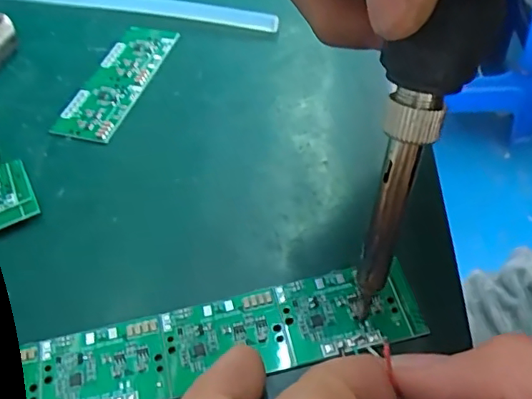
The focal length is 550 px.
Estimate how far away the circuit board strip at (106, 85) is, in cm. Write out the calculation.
Endpoints: (152, 29), (76, 139)
Real size ≈ 5.7 cm
Size in the image = √((152 − 76)² + (139 − 29)²) = 134 px
Depth = focal length × real size / size in the image = 550 × 5.7 / 134 = 23.4 cm
